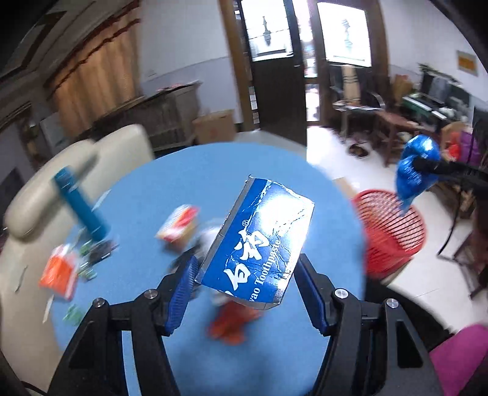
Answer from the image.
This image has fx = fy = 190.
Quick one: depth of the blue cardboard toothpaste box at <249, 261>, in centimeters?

approximately 10.3 centimeters

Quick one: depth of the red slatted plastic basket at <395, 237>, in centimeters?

approximately 43.6 centimeters

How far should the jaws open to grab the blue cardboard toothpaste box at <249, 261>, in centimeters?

approximately 4.9 centimeters

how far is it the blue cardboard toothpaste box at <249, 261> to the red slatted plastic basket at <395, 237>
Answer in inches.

approximately 22.7 inches

